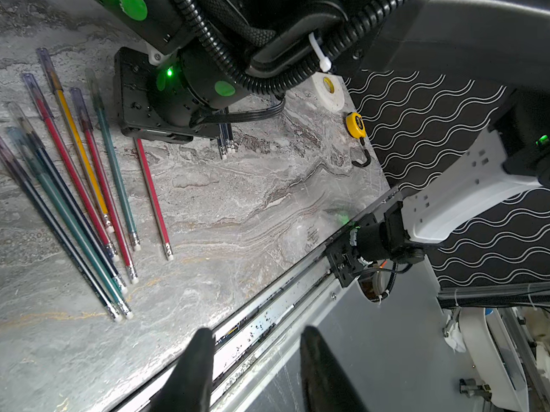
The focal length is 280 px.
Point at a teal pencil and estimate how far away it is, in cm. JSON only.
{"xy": [89, 73], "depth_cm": 32.3}
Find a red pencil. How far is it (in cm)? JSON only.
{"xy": [140, 149], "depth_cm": 33.1}
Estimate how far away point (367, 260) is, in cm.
52.7
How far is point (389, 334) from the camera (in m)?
0.538
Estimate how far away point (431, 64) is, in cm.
17.6
